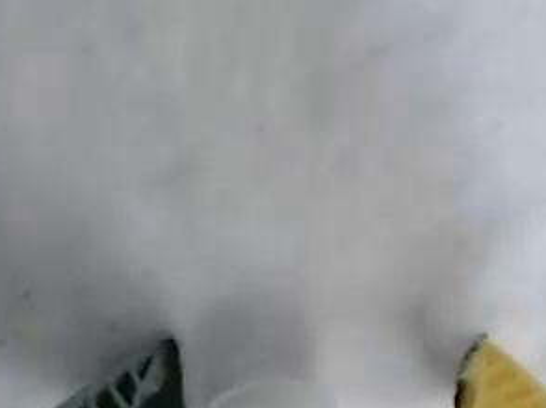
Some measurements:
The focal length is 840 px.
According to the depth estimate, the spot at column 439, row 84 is 0.13 m from the camera.
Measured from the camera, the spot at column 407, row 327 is 0.14 m away.
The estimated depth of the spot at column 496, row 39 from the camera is 0.13 m.
